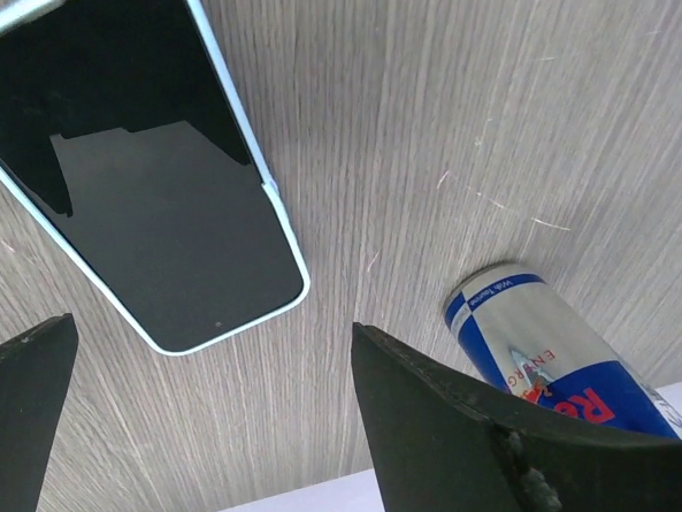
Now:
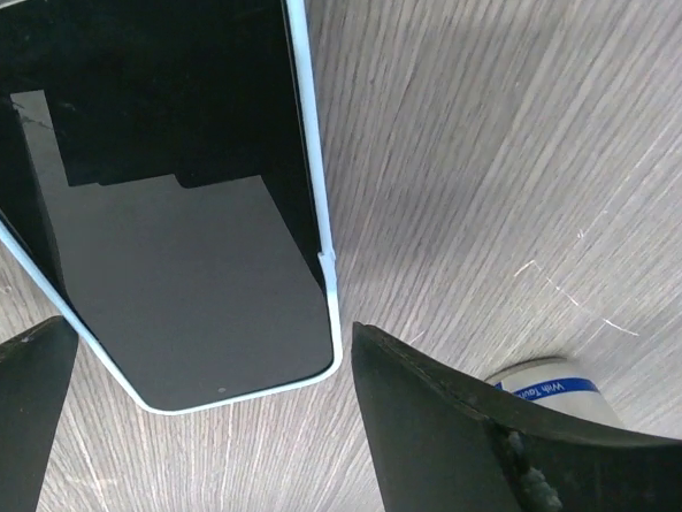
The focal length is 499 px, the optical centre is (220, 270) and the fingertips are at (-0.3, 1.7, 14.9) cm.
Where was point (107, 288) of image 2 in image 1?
[109, 239]
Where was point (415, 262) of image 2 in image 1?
[349, 188]
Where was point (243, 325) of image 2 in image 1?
[221, 257]
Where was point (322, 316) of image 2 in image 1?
[283, 243]
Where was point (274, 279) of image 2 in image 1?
[235, 211]
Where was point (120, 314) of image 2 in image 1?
[122, 261]
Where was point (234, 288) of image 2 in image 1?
[206, 224]
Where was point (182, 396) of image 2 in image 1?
[187, 335]
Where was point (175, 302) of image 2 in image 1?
[163, 243]
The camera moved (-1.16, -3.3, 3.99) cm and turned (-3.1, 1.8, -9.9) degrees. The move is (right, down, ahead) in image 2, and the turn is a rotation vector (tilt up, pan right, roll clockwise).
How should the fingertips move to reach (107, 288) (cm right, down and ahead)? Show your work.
Match in image 1: (109, 239)
Lens distortion: small
With the camera's turn undone = (109, 239) rotated by (3.1, -1.8, 9.9) degrees = (101, 191)
Disparity in y = 191 − 288 = -97 px
Pixels from centre = 191 − 270 = -79 px
Depth = (focal length × move down − pixels from centre × move ahead) ÷ disparity = (499 × (-3.3) − (-79) × 3.99) ÷ (-97) = (-1646.7 − (-315.21)) ÷ (-97) = -1331.49 ÷ (-97) = 13.7 cm
Right of the camera = (x − centre x) × depth ÷ focal length = (107 − 220) × 13.7 ÷ 499 = -3.1 cm
Down from the camera = (y − centre y) × depth ÷ focal length = (288 − 270) × 13.7 ÷ 499 = 0.5 cm
Offset = (right, down, depth) − fingertips = (-3.1, 0.5, 13.7) − (-0.3, 1.7, 14.9) = (-2.8, -1.2, -1.2) cm
Between the fingers? maybe
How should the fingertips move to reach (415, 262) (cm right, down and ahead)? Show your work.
Match in image 1: (349, 188)
Lens distortion: small
With the camera's turn undone = (349, 188) rotated by (3.1, -1.8, 9.9) degrees = (348, 183)
Disparity in y = 183 − 262 = -79 px
Pixels from centre = 183 − 270 = -87 px
Depth = (focal length × move down − pixels from centre × move ahead) ÷ disparity = (499 × (-3.3) − (-87) × 3.99) ÷ (-79) = (-1646.7 − (-347.13)) ÷ (-79) = -1299.57 ÷ (-79) = 16.5 cm
Right of the camera = (x − centre x) × depth ÷ focal length = (415 − 220) × 16.5 ÷ 499 = 6.4 cm
Down from the camera = (y − centre y) × depth ÷ focal length = (262 − 270) × 16.5 ÷ 499 = -0.3 cm
Offset = (right, down, depth) − fingertips = (6.4, -0.3, 16.5) − (-0.3, 1.7, 14.9) = (6.7, -2.0, 1.6) cm
Between the fingers? no
